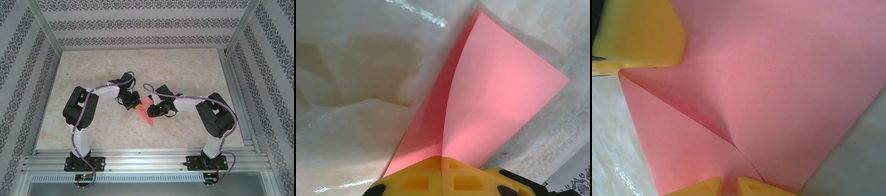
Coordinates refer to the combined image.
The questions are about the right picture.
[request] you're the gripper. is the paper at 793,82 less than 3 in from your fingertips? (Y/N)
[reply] Y
